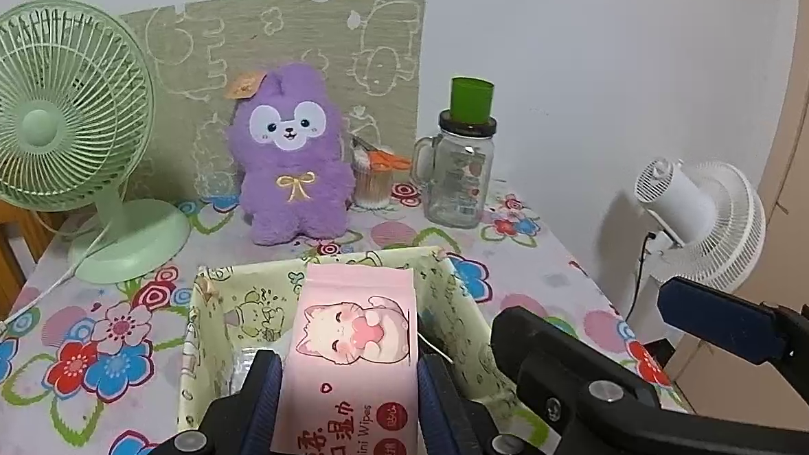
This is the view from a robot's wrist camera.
Q: Distance from the green desk fan seen at (51, 94) to the green lid seen at (471, 94)? Roughly is fine.
A: 436 mm
Q: Check whether the purple plush toy measures more than 300 mm from side to side. (yes/no)
A: no
Q: When you look at this picture and think about how far things are from the camera, which would you say is nearer, the green desk fan or the purple plush toy?
A: the green desk fan
Q: What's the depth of the green lid in this frame? Roughly is fine.
A: 451 mm
